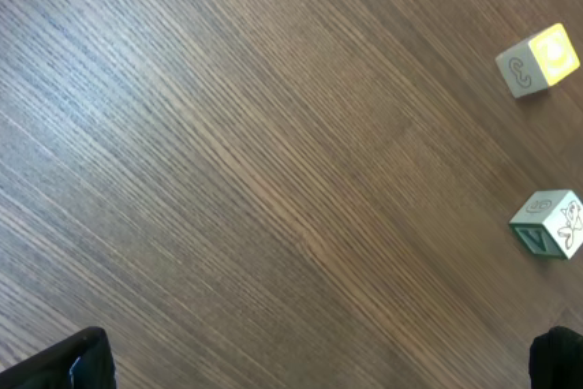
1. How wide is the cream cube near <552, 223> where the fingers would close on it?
4.0 cm.
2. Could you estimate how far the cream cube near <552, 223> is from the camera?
25.7 cm.
